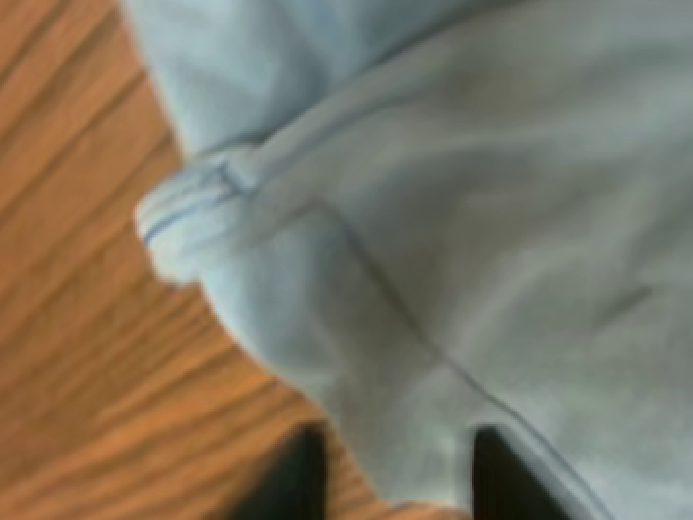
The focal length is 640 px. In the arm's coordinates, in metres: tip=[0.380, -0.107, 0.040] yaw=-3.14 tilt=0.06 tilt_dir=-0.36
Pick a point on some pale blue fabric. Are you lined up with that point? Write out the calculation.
Pale blue fabric: at (594, 200)
Spot straight below the gripper: (404, 354)
Gap right in the picture ~ 0.030 m
Gap up in the picture ~ 0.033 m
Picture right, in the arm's axes = (cos(yaw), sin(yaw)) = (cos(-3.14), sin(-3.14)) = (-1.000, -0.002)
Picture up, in the arm's axes = (-sin(yaw), cos(yaw)) = (0.002, -1.000)
Move = gap right * picture right + gap up * picture up = 0.030 * (-1.000, -0.002) + 0.033 * (0.002, -1.000) = (-0.030, -0.033) m
Target = tip + move = (0.380, -0.107) + (-0.030, -0.033) = (0.350, -0.140) m
Distance to move = sqrt((-0.030)**2 + (-0.033)**2) = 0.045 m
Lined up (within 0.02 m)? 0.045 >= 0.02, so no
